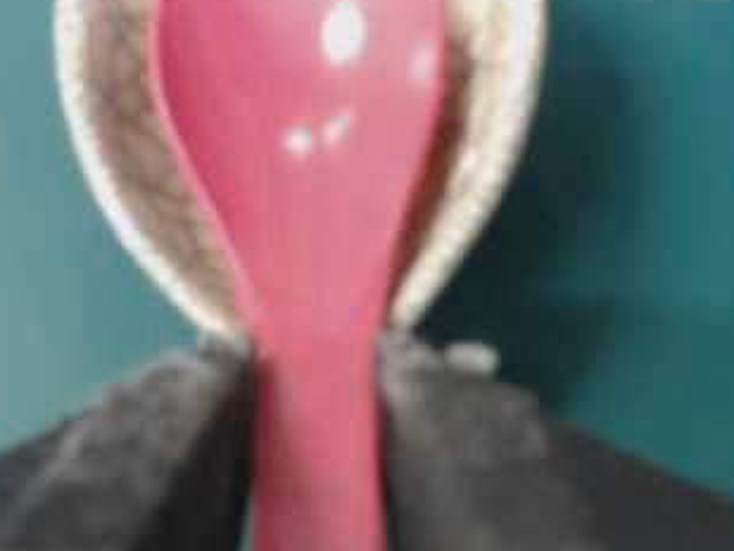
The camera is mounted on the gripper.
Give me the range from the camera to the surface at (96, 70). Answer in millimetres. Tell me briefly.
Relative to the camera, the surface at (96, 70) sits at a depth of 197 mm.
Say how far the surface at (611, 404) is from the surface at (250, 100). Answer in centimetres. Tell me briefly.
The Euclidean distance from the surface at (611, 404) to the surface at (250, 100) measures 6.0 cm.
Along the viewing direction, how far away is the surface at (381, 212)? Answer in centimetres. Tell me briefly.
From where the picture was taken, the surface at (381, 212) is about 18.0 cm away.
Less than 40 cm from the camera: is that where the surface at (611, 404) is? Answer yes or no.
yes
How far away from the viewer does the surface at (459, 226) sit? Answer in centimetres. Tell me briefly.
From the viewpoint of this photo, the surface at (459, 226) is 18.1 cm away.
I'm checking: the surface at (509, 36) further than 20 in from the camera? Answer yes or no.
no
